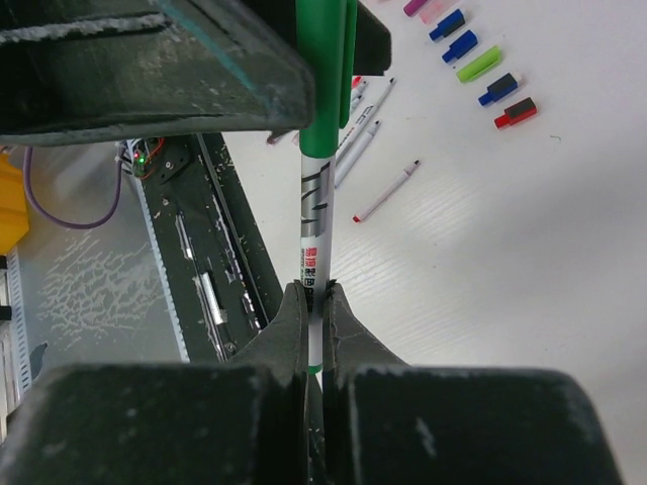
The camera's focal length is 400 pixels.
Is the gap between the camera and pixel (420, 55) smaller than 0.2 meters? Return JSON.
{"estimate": false}

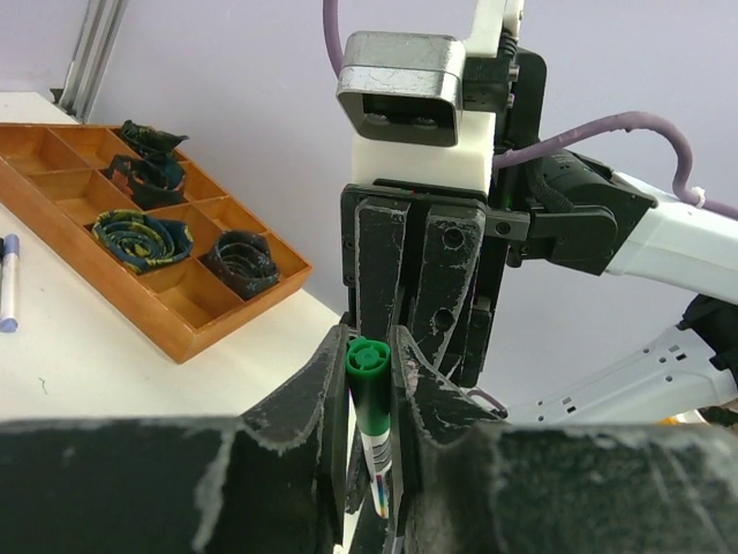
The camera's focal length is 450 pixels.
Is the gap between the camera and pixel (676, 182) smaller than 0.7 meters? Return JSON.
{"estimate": true}

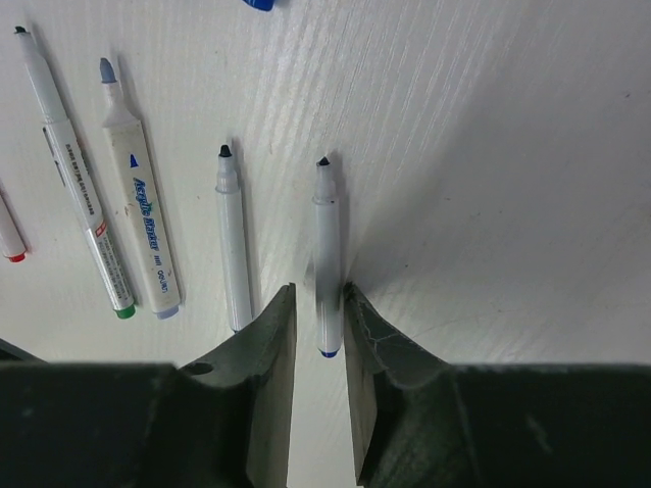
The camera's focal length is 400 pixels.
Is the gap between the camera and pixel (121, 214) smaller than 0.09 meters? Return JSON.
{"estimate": false}

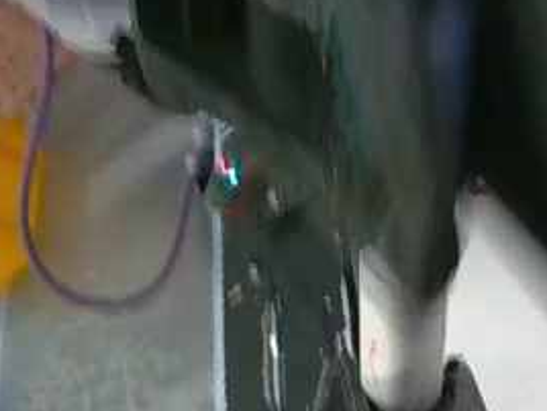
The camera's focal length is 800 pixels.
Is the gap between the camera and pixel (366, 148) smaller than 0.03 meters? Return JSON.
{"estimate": false}

